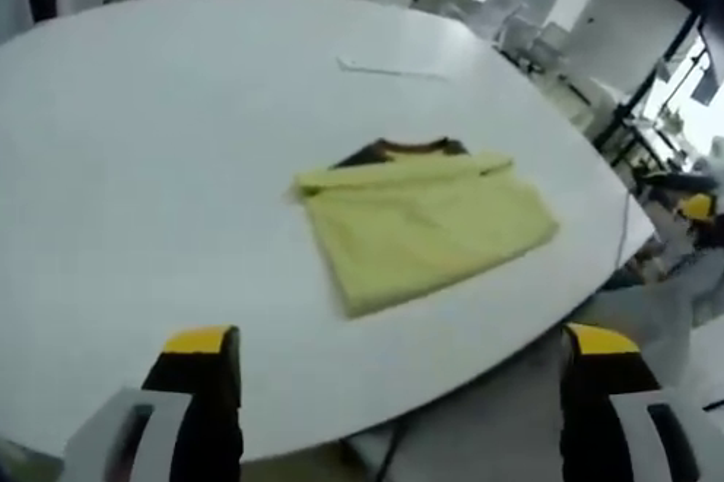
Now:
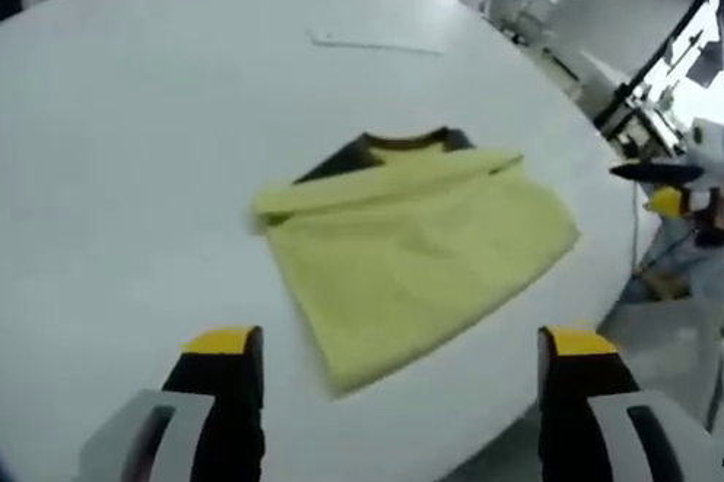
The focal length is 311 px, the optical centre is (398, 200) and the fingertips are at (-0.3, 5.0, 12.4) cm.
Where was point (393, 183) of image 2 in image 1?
[401, 174]
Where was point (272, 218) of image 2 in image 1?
[309, 191]
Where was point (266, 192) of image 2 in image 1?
[306, 172]
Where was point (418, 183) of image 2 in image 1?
[421, 176]
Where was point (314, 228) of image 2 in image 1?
[340, 200]
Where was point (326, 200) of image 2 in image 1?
[351, 181]
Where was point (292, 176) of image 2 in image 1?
[326, 164]
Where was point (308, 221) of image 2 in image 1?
[336, 196]
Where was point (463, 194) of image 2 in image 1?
[459, 187]
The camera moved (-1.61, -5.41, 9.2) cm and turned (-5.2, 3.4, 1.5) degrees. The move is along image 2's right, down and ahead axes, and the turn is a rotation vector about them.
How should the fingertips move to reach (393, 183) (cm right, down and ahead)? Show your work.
Match in image 1: (401, 174)
Lens distortion: small
With the camera's turn undone = (401, 174) rotated by (5.2, -3.4, -1.5) degrees = (381, 145)
Shift in y = 145 - 183 = -38 px
Pixels from centre = 145 - 200 = -55 px
Depth = (focal length * move down - pixels from centre * move ahead) / shift = (311 * (-5.41) - (-55) * 9.2) / (-38) = (-1682.51 - (-506)) / (-38) = -1176.51 / (-38) = 31.0 cm
Right of the camera = (x - centre x) * depth / focal length = (393 - 398) * 31.0 / 311 = -0.5 cm
Down from the camera = (y - centre y) * depth / focal length = (183 - 200) * 31.0 / 311 = -1.7 cm
From the fingertips = (right, down, depth) - fingertips = (-0.5, -1.7, 31.0) - (-0.3, 5.0, 12.4) = (-0.2, -6.7, 18.6) cm
Between the fingers? no
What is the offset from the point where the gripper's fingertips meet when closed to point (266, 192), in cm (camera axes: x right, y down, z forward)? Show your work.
Match in image 1: (306, 172)
Lens distortion: small
With the camera's turn undone = (306, 172) rotated by (5.2, -3.4, -1.5) degrees = (283, 145)
Shift in y = 145 - 192 = -47 px
Pixels from centre = 145 - 200 = -55 px
Depth = (focal length * move down - pixels from centre * move ahead) / shift = (311 * (-5.41) - (-55) * 9.2) / (-47) = (-1682.51 - (-506)) / (-47) = -1176.51 / (-47) = 25.0 cm
Right of the camera ~ -11.3 cm
Down from the camera ~ -0.7 cm
From the fingertips = (right, down, depth) - fingertips = (-11.3, -0.7, 25.0) - (-0.3, 5.0, 12.4) = (-11.0, -5.7, 12.6) cm
Between the fingers? no
